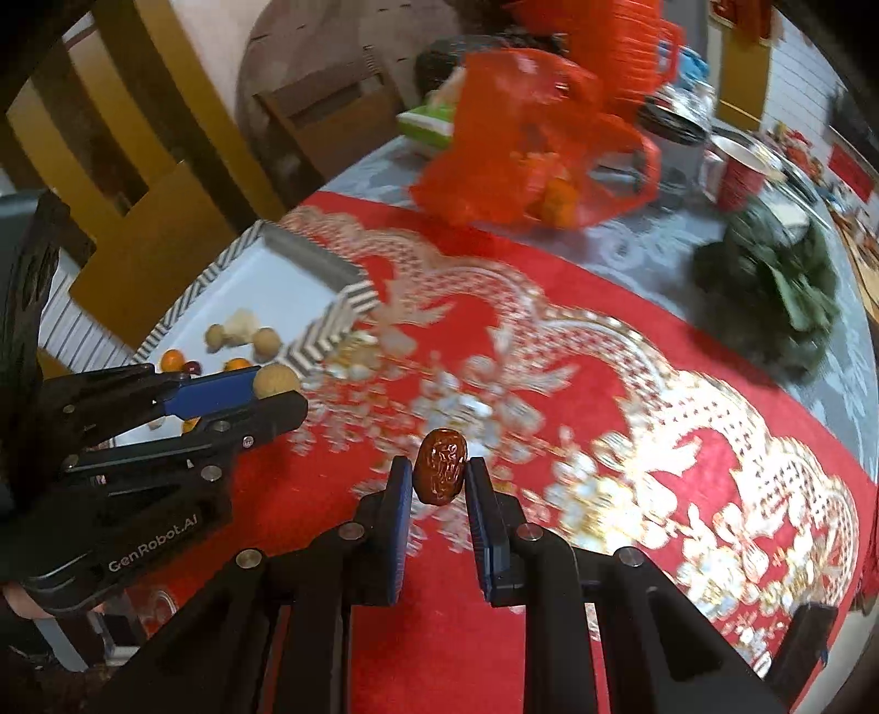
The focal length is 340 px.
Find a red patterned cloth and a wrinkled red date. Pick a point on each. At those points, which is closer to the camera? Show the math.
Red patterned cloth: at (624, 427), depth ≈ 19.2 cm
Wrinkled red date: at (438, 474), depth ≈ 11.4 cm
Comparison: 11.4 < 19.2
Answer: wrinkled red date
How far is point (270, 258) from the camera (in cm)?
35.2
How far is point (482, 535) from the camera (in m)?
0.078
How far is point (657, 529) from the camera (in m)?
0.157
